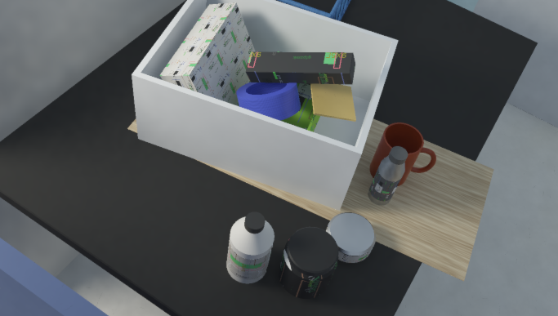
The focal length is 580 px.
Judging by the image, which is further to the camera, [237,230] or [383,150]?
[383,150]

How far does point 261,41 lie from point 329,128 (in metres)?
0.233

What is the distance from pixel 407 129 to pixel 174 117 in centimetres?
42.5

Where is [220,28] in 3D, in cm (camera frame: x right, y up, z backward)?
(-10.6, 23.6, -106.3)

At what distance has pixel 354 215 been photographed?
101.7 cm

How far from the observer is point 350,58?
3.293 feet

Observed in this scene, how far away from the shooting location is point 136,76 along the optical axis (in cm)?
96.7

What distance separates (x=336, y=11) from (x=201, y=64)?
1.230 ft

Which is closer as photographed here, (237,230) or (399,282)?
(237,230)

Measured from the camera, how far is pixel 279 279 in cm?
95.7

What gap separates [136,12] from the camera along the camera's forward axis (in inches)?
51.36

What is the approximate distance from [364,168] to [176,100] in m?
0.386

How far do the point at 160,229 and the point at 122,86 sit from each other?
0.340 m

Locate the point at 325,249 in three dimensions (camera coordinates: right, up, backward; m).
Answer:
(0.072, -0.141, -0.902)

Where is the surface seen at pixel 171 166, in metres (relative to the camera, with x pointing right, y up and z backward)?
(-0.196, -0.015, -1.075)

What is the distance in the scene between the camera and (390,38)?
1.108 metres

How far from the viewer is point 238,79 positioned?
1.128 m

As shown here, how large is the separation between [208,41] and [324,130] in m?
0.296

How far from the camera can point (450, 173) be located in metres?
1.147

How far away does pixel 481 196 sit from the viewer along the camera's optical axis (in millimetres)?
1123
